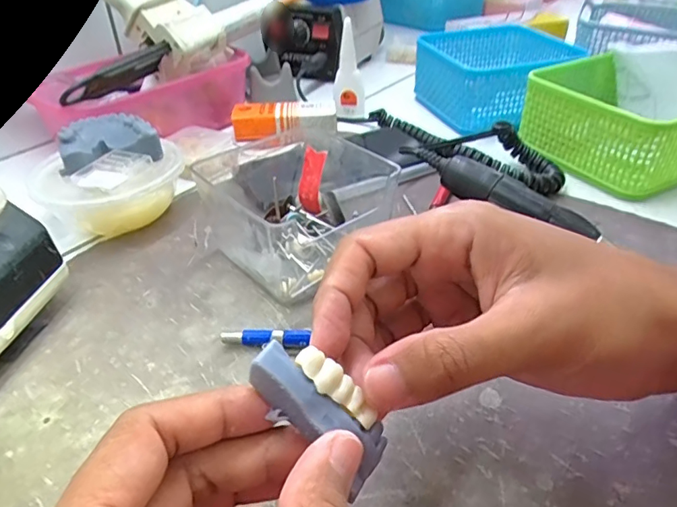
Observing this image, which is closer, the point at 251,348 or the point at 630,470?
the point at 630,470

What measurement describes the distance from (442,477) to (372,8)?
58.6 centimetres

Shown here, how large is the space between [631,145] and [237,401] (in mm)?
348

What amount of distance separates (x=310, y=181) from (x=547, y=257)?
202 mm

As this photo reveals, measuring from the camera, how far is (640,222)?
0.36 m

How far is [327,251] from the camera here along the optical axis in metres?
0.33

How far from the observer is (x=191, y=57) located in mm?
452

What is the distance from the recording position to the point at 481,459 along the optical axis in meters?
0.23

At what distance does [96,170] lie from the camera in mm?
352

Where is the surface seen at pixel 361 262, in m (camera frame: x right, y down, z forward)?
(0.008, 0.003, 0.182)

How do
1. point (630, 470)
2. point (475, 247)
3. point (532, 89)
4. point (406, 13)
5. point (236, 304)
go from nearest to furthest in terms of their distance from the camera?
point (475, 247) < point (630, 470) < point (236, 304) < point (532, 89) < point (406, 13)

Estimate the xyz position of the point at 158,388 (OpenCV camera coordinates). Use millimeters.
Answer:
(-90, 67, 259)

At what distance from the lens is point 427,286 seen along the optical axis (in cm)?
20.1

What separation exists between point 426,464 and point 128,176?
10.23 inches

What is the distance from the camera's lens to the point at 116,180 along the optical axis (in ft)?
1.12

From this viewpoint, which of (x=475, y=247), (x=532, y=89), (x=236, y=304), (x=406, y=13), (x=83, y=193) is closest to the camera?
(x=475, y=247)

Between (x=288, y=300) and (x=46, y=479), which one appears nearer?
(x=46, y=479)

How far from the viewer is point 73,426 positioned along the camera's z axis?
0.24 metres

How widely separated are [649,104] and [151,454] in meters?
0.52

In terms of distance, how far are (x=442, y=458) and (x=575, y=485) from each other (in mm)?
55

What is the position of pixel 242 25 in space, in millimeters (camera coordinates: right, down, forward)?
(-95, -225, 511)

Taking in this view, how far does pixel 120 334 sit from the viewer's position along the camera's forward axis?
0.952ft
